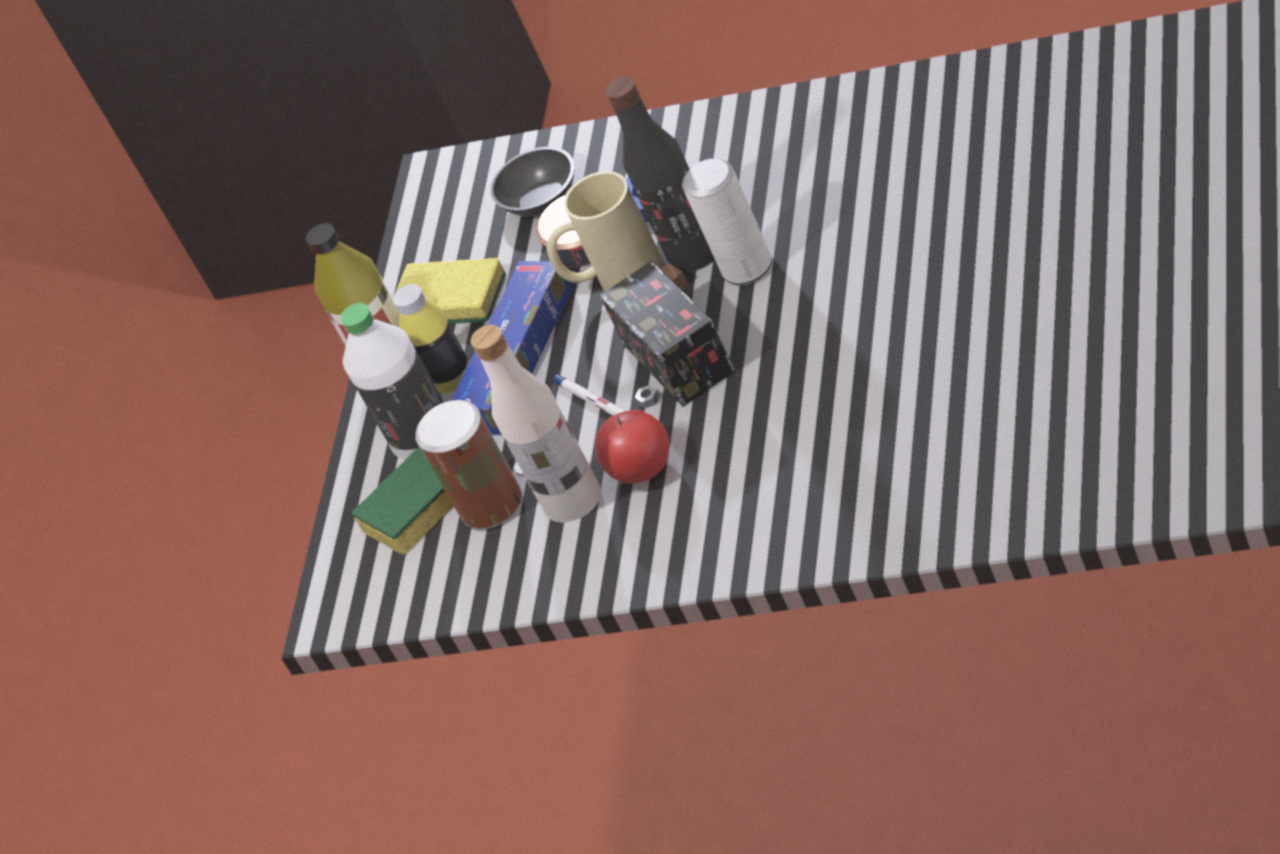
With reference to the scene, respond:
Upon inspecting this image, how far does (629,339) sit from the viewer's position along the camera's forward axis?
3.348 meters

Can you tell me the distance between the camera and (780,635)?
166.85 inches

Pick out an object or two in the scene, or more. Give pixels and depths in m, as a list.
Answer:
- can [727,221]: 3.336 m
- pen [587,395]: 3.355 m

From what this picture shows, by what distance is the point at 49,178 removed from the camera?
5453 mm

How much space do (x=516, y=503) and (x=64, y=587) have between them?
163.8 centimetres

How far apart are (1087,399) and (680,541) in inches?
15.91

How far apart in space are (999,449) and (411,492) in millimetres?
591

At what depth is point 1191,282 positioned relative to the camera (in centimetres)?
319.1

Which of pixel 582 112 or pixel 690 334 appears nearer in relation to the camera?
pixel 690 334

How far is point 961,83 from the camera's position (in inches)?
137.84

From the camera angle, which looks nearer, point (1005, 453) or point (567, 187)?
point (1005, 453)

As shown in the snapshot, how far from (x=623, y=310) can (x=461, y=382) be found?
0.618 ft

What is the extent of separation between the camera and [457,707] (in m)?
4.343

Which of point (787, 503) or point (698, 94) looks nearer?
point (787, 503)

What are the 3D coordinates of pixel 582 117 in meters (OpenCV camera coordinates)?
(-0.087, -0.467, 5.089)

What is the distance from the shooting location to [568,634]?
3184mm

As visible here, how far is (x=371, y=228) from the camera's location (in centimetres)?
493.2

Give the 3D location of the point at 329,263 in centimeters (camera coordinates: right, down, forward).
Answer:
(-31.0, -16.3, 336.1)
